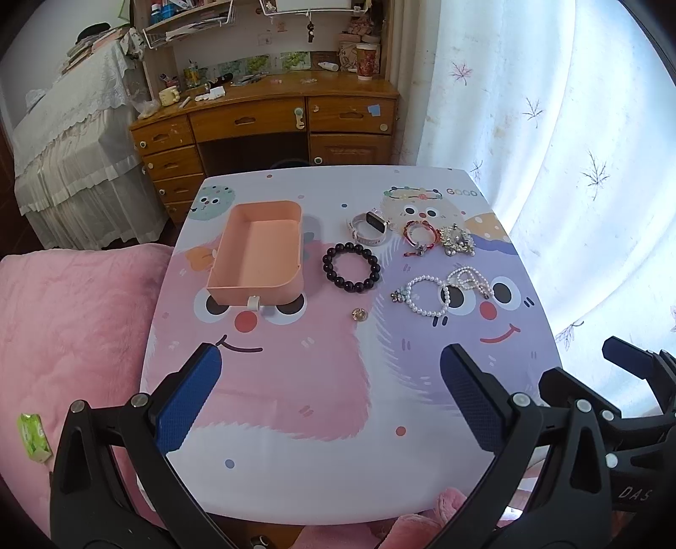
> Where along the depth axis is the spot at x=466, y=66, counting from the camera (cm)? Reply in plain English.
The estimated depth of the spot at x=466, y=66 from the camera is 43 cm.
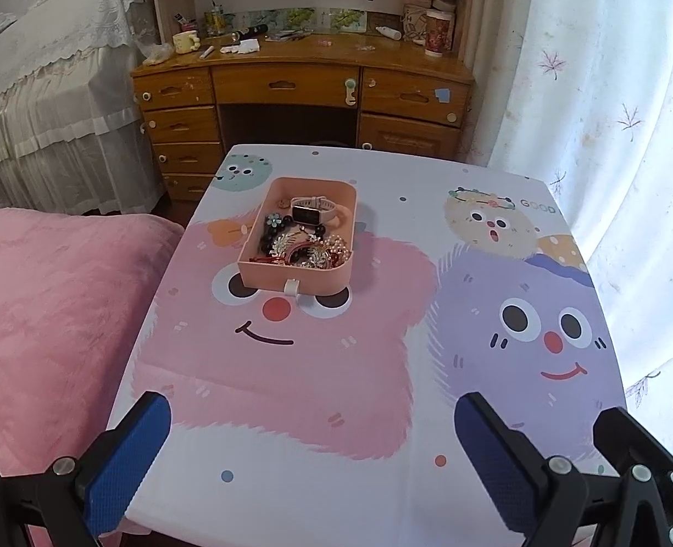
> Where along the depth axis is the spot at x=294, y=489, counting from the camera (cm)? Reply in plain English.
The estimated depth of the spot at x=294, y=489 from the camera is 28 cm.
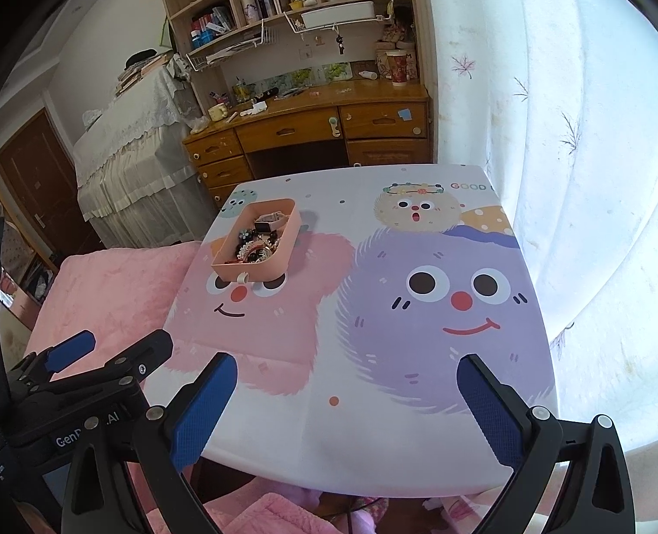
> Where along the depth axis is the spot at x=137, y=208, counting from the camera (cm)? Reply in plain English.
The estimated depth of the spot at x=137, y=208 from the camera is 143 cm.
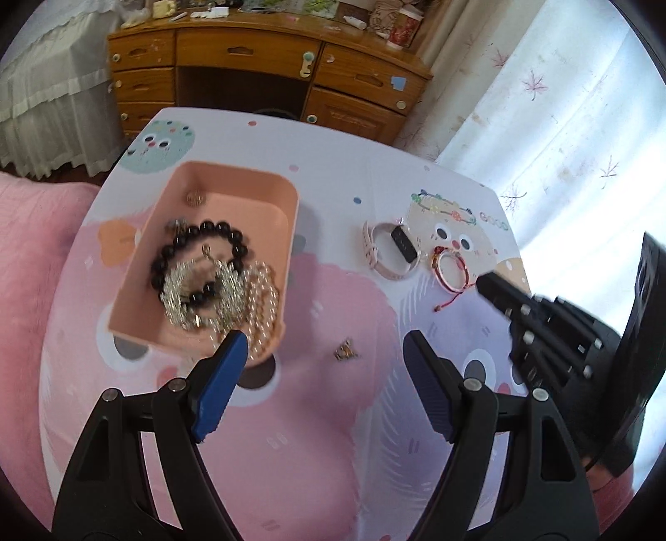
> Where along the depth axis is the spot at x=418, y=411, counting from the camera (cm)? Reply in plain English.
The estimated depth of the spot at x=418, y=411 from the camera is 21 cm.
